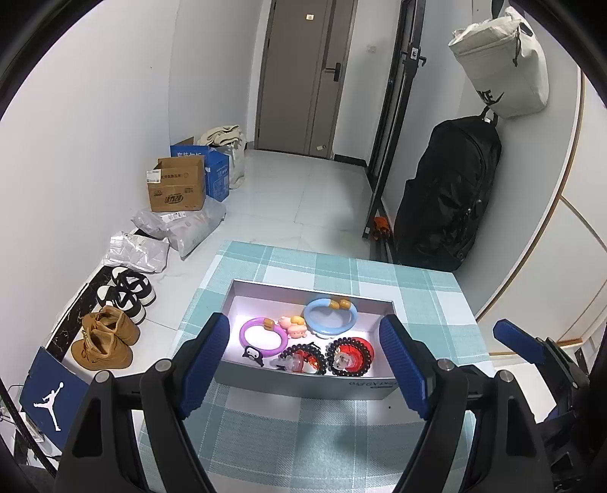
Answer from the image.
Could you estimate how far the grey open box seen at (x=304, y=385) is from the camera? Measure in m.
Roughly 0.185 meters.
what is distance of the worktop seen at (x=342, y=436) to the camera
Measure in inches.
Roughly 7.0 inches.
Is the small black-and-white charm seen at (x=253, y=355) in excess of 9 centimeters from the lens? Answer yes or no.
Yes.
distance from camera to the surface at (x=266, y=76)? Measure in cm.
Roughly 183.1 centimeters.
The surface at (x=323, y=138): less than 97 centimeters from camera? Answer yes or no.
No.
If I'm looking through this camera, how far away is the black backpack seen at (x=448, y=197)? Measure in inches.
Roughly 17.5 inches.
